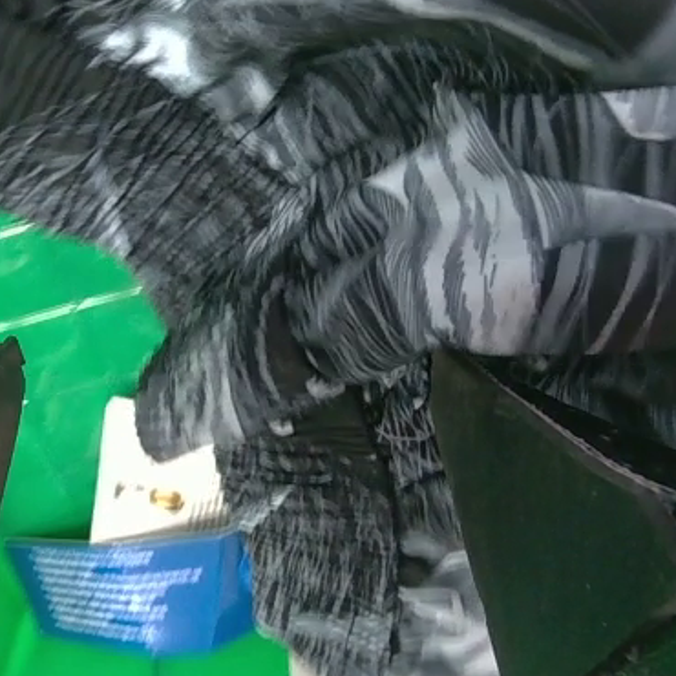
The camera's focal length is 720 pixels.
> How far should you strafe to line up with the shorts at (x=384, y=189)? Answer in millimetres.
Right by 27 millimetres.
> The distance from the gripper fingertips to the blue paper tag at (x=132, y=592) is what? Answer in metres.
About 0.098 metres.
